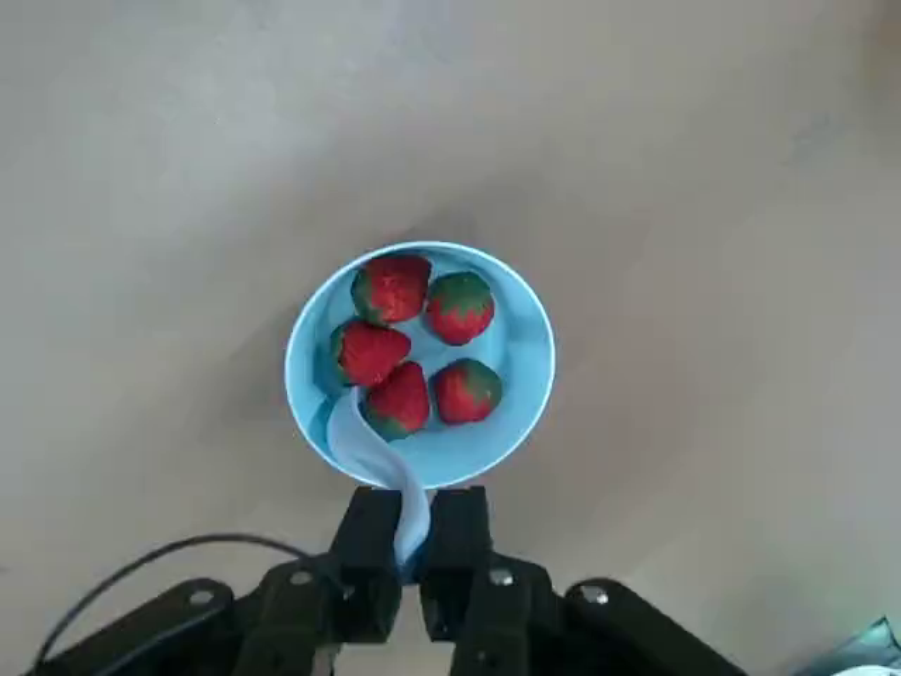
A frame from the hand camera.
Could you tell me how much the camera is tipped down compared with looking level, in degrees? 67
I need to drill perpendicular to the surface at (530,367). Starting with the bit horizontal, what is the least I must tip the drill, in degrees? 18
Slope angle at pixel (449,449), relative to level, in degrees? 72
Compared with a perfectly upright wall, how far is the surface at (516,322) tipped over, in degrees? 20
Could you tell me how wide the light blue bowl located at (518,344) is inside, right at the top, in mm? 115
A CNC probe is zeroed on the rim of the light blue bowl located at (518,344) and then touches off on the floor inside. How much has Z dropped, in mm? 41
